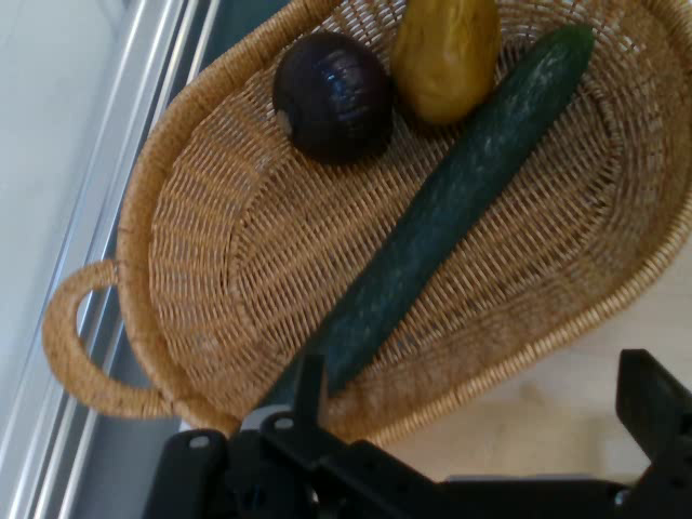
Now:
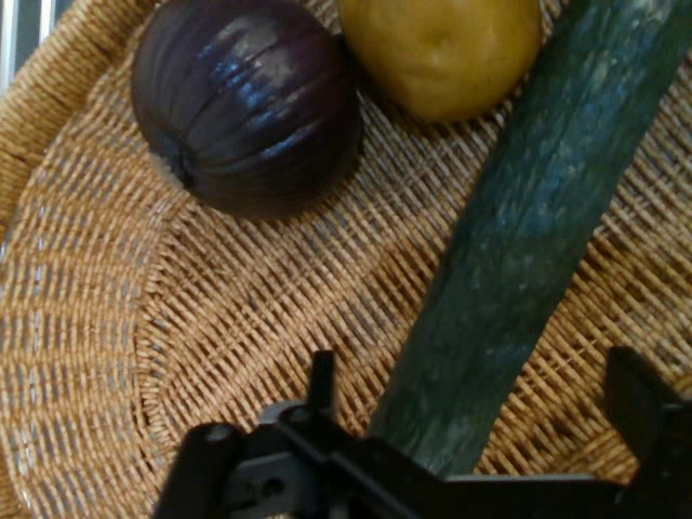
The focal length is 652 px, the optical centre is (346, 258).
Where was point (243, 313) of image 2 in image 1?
[302, 225]
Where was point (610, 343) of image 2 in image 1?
[505, 260]
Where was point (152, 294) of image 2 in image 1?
[248, 209]
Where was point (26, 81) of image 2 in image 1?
[219, 65]
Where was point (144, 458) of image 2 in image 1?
[222, 305]
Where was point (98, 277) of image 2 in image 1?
[218, 193]
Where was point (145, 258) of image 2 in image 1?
[248, 187]
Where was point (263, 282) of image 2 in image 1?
[317, 209]
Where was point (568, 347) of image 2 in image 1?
[482, 260]
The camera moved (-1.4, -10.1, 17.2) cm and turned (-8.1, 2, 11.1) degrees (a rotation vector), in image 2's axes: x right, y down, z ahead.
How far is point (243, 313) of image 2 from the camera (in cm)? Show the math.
Same point in image 1: (302, 225)
Lens distortion: small
With the camera's turn undone = (302, 225) rotated by (8.1, -2, -11.1) degrees = (264, 143)
Parallax in y = 143 - 313 = -170 px
Pixels from centre = 143 - 258 = -115 px
Depth = (focal length * move down - pixels from centre * move ahead) / parallax = (652 * (-10.1) - (-115) * 17.2) / (-170) = (-6585.2 - (-1978)) / (-170) = -4607.2 / (-170) = 27.1 cm
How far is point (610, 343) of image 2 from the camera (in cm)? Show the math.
Same point in image 1: (505, 260)
Lens distortion: small
With the camera's turn undone = (505, 260) rotated by (8.1, -2, -11.1) degrees = (472, 139)
Parallax in y = 139 - 343 = -204 px
Pixels from centre = 139 - 258 = -119 px
Depth = (focal length * move down - pixels from centre * move ahead) / parallax = (652 * (-10.1) - (-119) * 17.2) / (-204) = (-6585.2 - (-2046.8)) / (-204) = -4538.4 / (-204) = 22.2 cm
